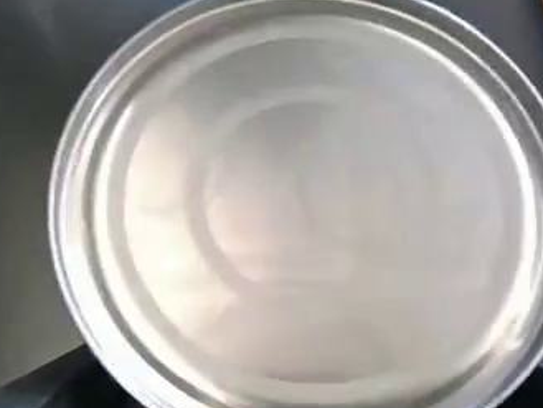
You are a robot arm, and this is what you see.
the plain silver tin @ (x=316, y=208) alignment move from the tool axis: Left: 0.3 cm / up: 3.6 cm
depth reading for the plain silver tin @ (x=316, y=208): 8.5 cm
